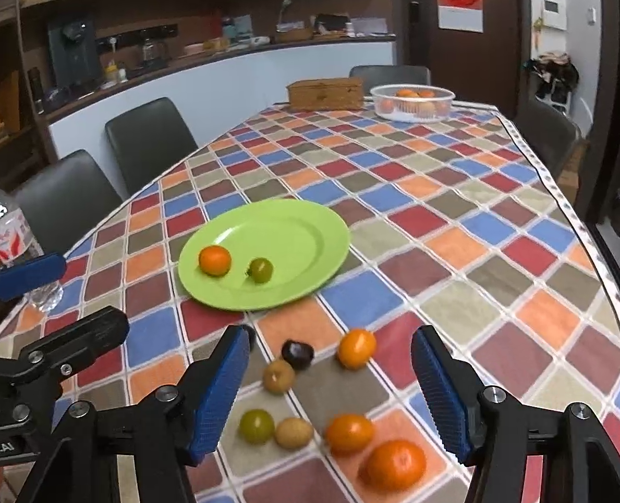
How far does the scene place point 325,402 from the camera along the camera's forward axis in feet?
0.805

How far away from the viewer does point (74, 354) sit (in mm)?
95

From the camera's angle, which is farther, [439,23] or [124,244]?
[439,23]

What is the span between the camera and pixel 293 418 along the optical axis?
0.711ft

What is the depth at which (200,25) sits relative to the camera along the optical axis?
1799mm

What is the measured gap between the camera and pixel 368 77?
122.1 cm

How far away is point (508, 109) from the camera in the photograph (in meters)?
1.949

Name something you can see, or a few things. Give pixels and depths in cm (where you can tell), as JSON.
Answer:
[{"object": "small green fruit", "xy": [260, 271], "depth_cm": 35.3}, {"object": "green plate", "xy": [305, 229], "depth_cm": 43.6}, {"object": "wooden box", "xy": [326, 93], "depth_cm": 97.4}, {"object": "water bottle", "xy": [10, 244]}]

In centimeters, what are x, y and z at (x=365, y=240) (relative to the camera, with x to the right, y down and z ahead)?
(7.2, -1.4, 41.2)

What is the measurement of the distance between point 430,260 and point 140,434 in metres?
0.359

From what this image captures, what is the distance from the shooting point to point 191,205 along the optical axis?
56.0 centimetres

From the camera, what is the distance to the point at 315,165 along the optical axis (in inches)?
24.71

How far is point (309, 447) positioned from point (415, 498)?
91mm

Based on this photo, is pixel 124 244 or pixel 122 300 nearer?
pixel 122 300

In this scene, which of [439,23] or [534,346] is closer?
[534,346]

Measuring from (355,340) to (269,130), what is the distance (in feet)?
2.524

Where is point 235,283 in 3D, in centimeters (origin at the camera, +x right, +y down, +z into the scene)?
(-8.7, 3.7, 36.8)

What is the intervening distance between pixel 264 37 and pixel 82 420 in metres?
2.449
